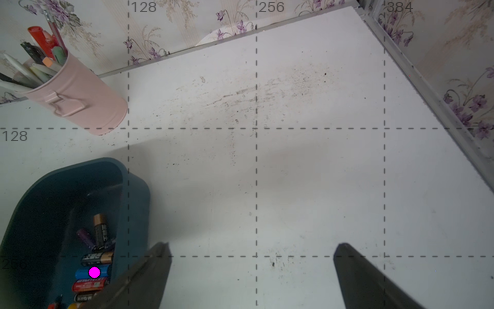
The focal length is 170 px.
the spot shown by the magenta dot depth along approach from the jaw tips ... 76 mm
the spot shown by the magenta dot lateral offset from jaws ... 205 mm left
